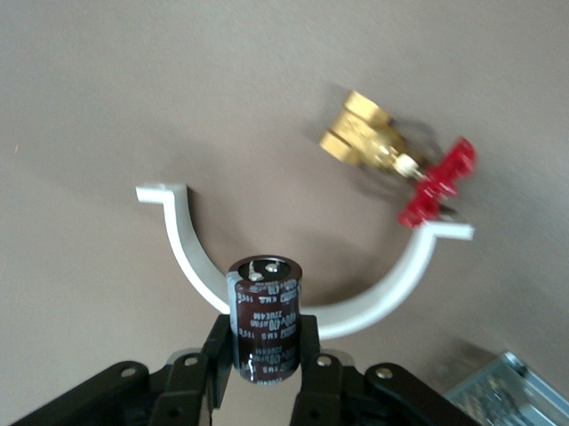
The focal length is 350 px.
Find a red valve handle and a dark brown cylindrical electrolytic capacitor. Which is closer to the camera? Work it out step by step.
Red valve handle: at (437, 185), depth: about 15.8 cm
Dark brown cylindrical electrolytic capacitor: at (263, 283), depth: about 13.1 cm
Compare the depths: 13.1 < 15.8
Answer: dark brown cylindrical electrolytic capacitor
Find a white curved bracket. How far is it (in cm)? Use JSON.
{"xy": [342, 319], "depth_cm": 21.8}
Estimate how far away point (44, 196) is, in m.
0.26
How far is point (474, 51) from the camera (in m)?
0.18
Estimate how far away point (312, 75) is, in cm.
19.6
